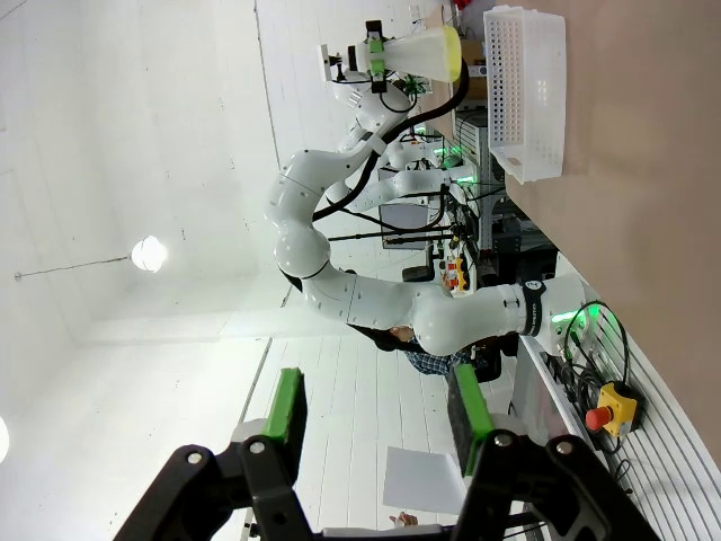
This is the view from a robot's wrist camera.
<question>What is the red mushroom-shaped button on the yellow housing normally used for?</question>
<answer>It is normally used to stop a machine quickly in an emergency.</answer>
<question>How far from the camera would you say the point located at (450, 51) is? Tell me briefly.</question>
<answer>About 0.58 metres from the camera.</answer>
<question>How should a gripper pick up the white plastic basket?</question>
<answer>Grip it by its rim.</answer>
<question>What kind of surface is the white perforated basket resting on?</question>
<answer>It is resting on a plain brown tabletop.</answer>
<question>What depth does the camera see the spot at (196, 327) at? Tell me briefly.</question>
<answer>It's about 4.13 metres away.</answer>
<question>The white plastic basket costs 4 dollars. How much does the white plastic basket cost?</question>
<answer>The white plastic basket costs 4 dollars.</answer>
